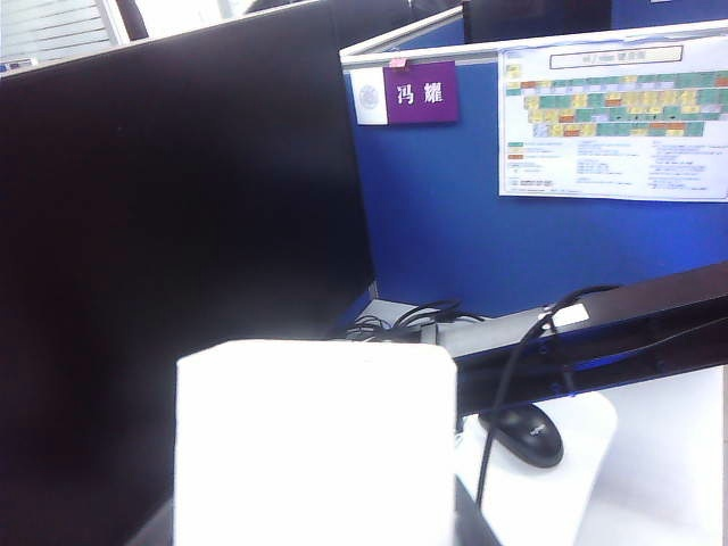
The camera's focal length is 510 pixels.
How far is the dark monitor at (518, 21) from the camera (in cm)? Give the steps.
Real span ≈ 28.5 cm
Endpoints: (464, 21), (610, 21)
Apparent span = 610 − 464 = 146 px
Distance = focal length × real span ÷ apparent span = 510 × 28.5 ÷ 146 = 99.6 cm
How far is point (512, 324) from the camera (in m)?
0.332
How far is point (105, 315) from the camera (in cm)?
37.5
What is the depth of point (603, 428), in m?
0.627
